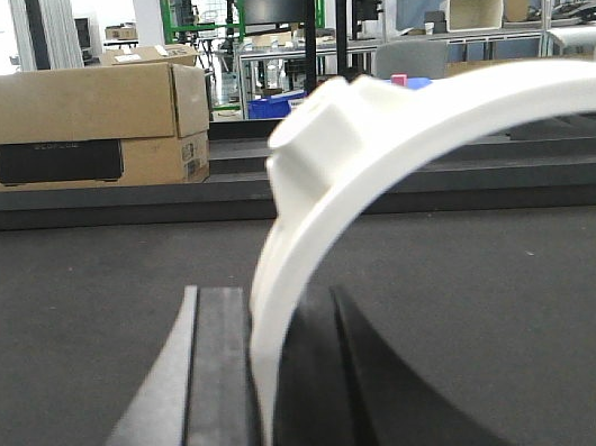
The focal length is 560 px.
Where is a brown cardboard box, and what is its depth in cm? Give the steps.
Location: (125, 126)
Edge pixels: (65, 69), (72, 187)
Size in pixels = √((72 - 65)² + (187 - 69)²) = 118 px
Physical size ≈ 21.5 cm
Depth = focal length × physical size / size in pixels = 560 × 21.5 / 118 = 102.0 cm
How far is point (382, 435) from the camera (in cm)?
6.8
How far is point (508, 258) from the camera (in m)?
0.796
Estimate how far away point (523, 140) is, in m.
1.174
